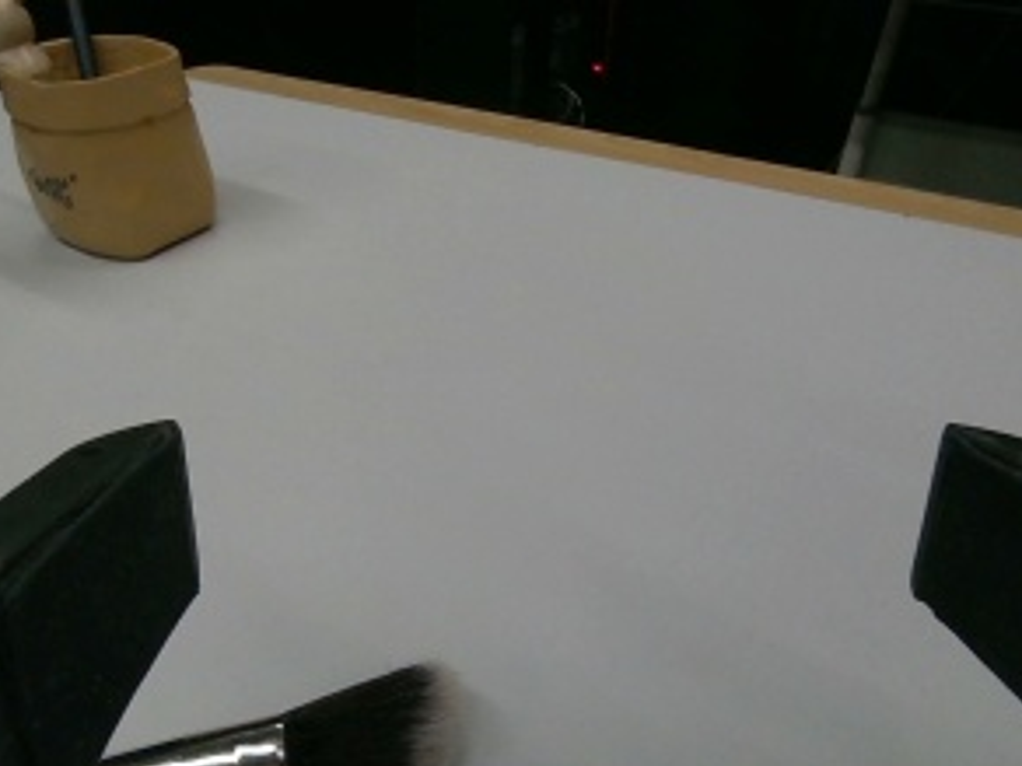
Judging by the image, how wide do you think the tan cup is?
Answer: 7.5 centimeters
Of the makeup brush and the white table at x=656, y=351, which one is farther from the camera?
Answer: the white table
What's the z-distance of the tan cup from the camera?
Answer: 30.8 centimeters
